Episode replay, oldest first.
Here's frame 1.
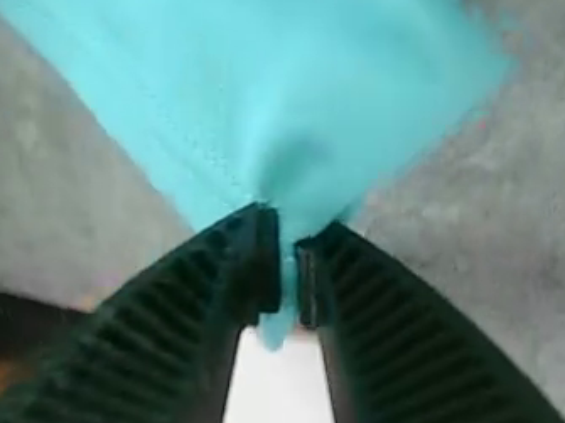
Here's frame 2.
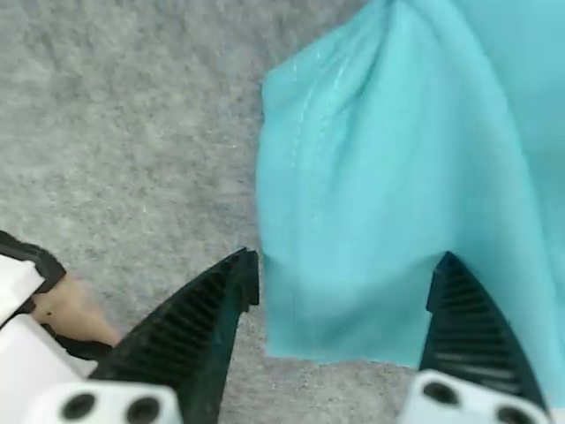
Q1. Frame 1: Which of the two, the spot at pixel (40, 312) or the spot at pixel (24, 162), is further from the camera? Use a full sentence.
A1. Comparing the spot at pixel (40, 312) with the spot at pixel (24, 162), the object at greater depth is the spot at pixel (40, 312).

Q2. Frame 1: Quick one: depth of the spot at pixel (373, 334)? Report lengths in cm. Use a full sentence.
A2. The image puts the spot at pixel (373, 334) at a depth of 10.5 centimetres.

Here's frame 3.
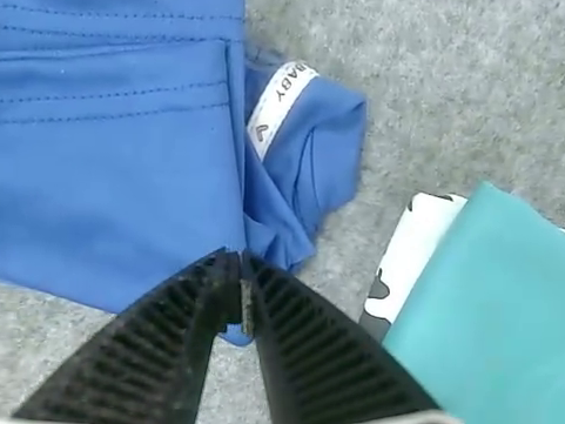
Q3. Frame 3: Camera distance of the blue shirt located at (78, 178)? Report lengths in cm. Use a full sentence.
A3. The blue shirt located at (78, 178) sits 16.4 centimetres from the camera.

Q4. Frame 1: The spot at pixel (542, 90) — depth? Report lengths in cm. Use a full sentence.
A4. The distance from the camera to the spot at pixel (542, 90) comes out to 18.0 centimetres.

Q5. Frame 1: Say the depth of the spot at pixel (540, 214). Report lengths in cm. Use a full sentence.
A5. The range from the camera to the spot at pixel (540, 214) is 21.1 centimetres.

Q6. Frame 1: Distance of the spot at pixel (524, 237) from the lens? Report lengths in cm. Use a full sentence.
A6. The z-distance from the camera to the spot at pixel (524, 237) is 21.8 centimetres.

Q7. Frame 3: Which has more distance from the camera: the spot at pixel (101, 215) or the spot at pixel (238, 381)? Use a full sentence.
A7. Of the spot at pixel (238, 381) and the spot at pixel (101, 215), the one with the larger depth is the spot at pixel (238, 381).

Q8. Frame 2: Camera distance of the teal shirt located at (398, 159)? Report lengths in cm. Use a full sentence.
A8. The estimated depth of the teal shirt located at (398, 159) from the camera is 11.0 centimetres.

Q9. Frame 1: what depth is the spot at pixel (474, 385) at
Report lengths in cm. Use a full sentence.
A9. The distance from the camera to the spot at pixel (474, 385) is 9.4 centimetres.

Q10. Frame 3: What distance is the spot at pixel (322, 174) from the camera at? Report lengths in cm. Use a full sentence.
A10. In camera coordinates, the spot at pixel (322, 174) has a depth of 18.3 centimetres.

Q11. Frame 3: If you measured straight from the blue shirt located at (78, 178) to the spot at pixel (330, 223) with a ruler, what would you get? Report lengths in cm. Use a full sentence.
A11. The Euclidean distance from the blue shirt located at (78, 178) to the spot at pixel (330, 223) measures 8.7 centimetres.

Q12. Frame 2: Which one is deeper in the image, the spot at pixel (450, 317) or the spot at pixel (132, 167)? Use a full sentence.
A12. Checking the spot at pixel (132, 167) against the spot at pixel (450, 317), the farther from the camera turns out to be the spot at pixel (132, 167).

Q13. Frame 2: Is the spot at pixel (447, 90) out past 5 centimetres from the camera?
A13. yes

